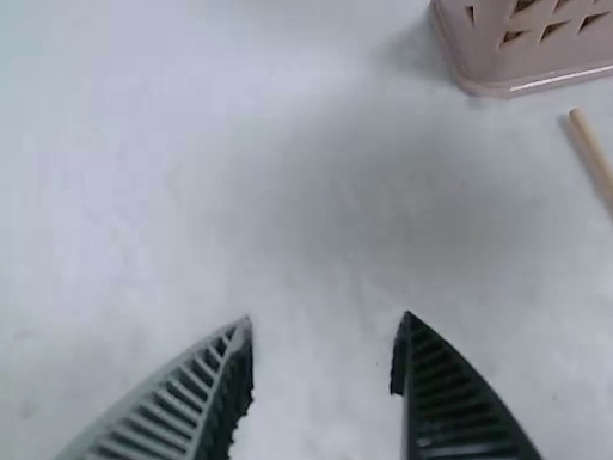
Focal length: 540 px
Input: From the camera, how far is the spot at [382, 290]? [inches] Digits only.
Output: 8.4
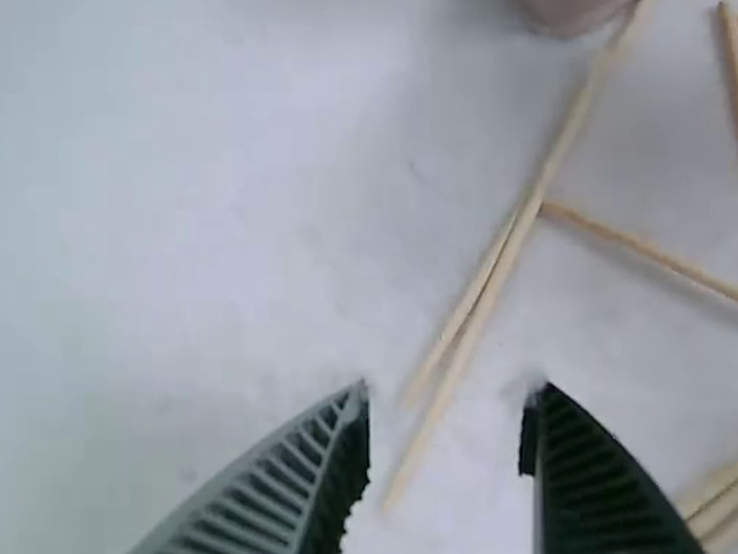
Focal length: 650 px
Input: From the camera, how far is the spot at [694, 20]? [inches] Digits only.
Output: 9.5
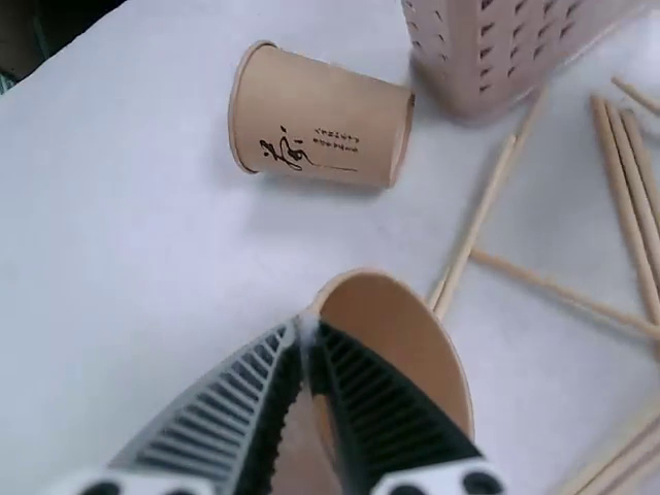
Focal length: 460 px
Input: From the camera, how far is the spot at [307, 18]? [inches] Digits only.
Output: 12.7
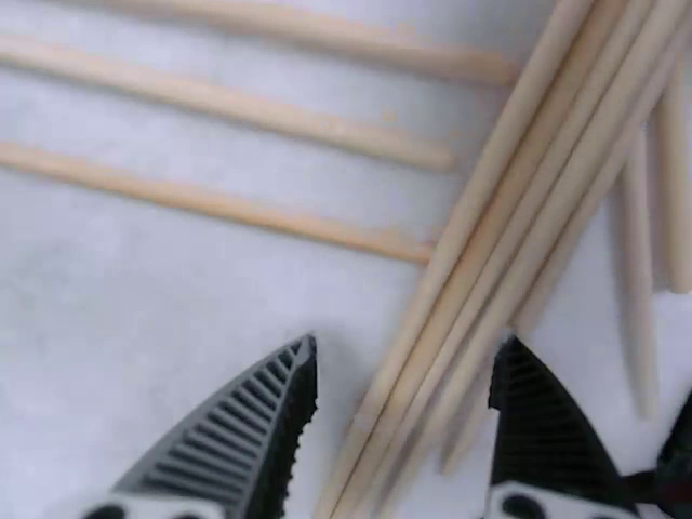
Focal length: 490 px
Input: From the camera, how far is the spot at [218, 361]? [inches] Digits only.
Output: 5.3
